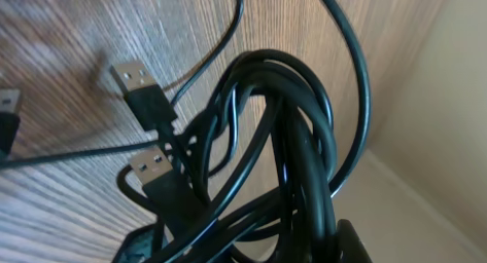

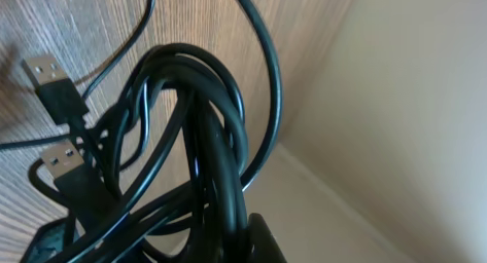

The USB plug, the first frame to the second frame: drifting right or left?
left
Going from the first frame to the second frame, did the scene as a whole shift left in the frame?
yes
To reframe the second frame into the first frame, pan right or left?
left
